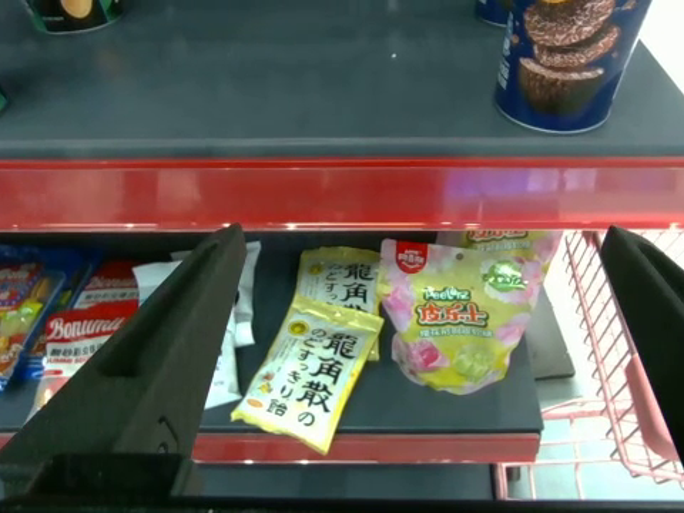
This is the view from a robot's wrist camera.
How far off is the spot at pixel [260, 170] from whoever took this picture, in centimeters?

24.4

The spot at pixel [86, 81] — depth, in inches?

12.5

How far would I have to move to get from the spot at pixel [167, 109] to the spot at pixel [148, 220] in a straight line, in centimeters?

7.1

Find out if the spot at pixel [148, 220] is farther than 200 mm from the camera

yes

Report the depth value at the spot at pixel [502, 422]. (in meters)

0.562

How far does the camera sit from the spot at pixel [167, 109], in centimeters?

28.4

